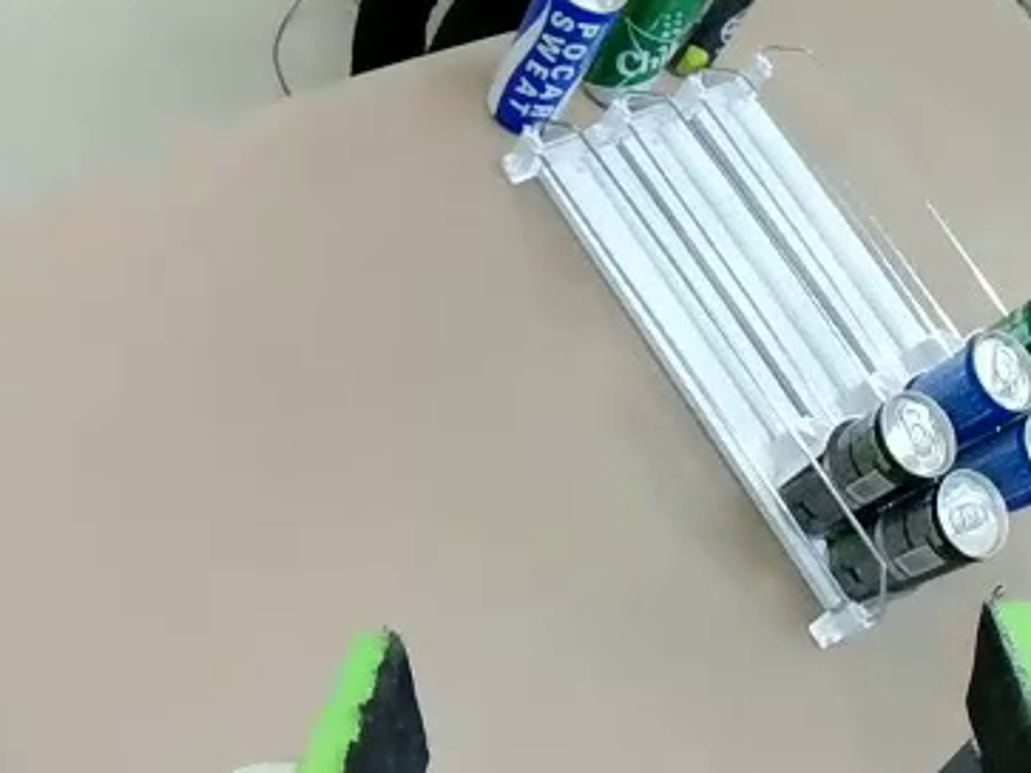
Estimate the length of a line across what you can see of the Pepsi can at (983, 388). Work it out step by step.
Actual size ~ 5.1 cm
Opposite edges: (957, 354), (1009, 422)
Apparent size = sqrt((1009 - 957)**2 + (422 - 354)**2) = 86 px
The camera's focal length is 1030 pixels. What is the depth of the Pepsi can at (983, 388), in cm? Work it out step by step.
Distance from the camera = focal length * actual size / apparent size = 1030 * 5.1 / 86 = 61.1 cm
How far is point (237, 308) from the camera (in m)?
0.563
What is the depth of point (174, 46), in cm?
161.5
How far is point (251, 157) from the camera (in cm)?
60.5
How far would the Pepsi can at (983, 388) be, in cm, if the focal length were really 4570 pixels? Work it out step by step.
Distance from the camera = focal length * actual size / apparent size = 4570 * 5.1 / 86 = 271.0 cm
